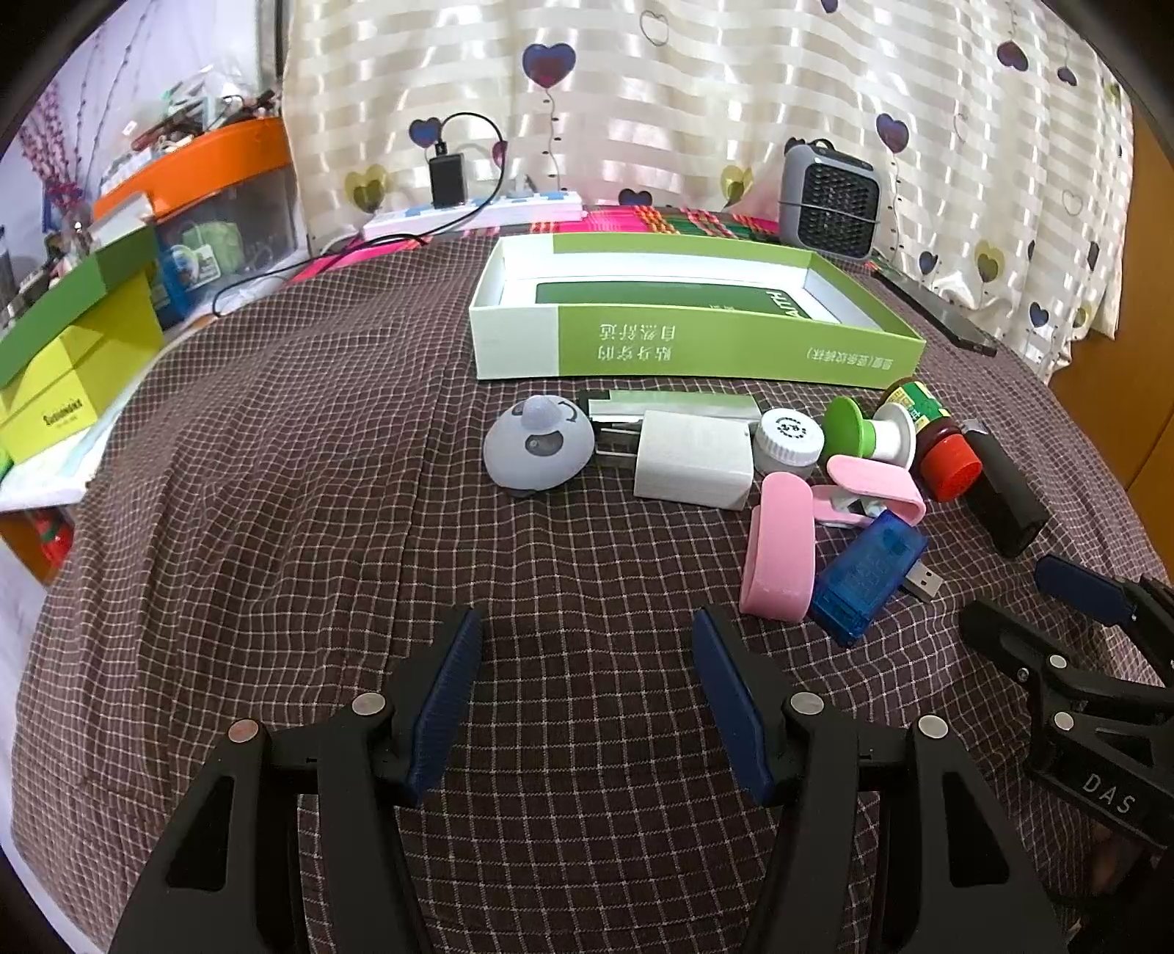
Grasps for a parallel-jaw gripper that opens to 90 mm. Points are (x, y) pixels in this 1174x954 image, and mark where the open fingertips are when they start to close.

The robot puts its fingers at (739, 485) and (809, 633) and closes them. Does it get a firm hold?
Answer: No

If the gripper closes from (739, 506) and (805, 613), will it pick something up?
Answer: No

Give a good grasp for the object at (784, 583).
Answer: [[708, 542], [828, 569]]

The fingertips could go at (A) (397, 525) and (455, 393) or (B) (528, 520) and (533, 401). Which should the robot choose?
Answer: B

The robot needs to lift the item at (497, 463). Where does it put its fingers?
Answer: [[522, 534], [550, 394]]

